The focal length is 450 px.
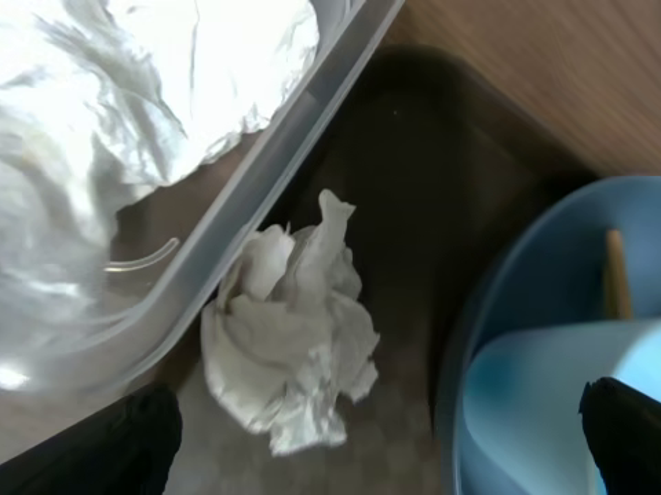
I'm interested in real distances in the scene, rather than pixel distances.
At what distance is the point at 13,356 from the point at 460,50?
0.693ft

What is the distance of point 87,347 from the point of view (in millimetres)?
76

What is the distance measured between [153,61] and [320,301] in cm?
9.2

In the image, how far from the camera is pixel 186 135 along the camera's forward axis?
0.155 meters

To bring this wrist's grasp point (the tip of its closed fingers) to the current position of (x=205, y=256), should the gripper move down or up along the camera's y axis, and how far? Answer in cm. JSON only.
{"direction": "up", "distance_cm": 3.2}

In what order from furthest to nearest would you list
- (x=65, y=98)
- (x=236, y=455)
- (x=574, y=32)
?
(x=574, y=32) → (x=236, y=455) → (x=65, y=98)

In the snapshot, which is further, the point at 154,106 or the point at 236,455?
the point at 236,455

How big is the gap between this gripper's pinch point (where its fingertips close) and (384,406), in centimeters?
9.6

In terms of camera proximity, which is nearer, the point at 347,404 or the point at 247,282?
the point at 247,282

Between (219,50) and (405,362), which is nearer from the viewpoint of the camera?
(219,50)

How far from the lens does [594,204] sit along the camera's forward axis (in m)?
0.179

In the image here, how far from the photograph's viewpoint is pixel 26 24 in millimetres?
128

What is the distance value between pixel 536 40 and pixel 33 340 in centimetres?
24.9

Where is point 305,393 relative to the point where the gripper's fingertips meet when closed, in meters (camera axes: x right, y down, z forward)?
(-0.017, 0.010, 0.040)

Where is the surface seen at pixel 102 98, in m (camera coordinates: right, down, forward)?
(-0.064, -0.042, 0.134)

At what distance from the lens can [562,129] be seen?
22.4 cm

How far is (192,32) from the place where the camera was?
0.464 feet

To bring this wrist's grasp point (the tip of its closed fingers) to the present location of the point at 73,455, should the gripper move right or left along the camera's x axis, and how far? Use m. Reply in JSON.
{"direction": "left", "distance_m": 0.046}

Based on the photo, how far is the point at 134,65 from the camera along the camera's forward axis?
0.142 meters

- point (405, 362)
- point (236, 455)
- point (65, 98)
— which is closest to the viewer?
point (65, 98)

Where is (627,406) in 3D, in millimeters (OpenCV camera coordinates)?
(54, 29, 76)

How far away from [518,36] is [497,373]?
6.77 inches

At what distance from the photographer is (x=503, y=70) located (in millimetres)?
218

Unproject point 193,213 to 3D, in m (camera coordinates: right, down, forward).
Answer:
(-0.050, -0.012, 0.172)

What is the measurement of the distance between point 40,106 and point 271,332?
0.300 feet

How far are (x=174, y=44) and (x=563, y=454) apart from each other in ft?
0.546

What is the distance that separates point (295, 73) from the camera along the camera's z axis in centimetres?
15.7
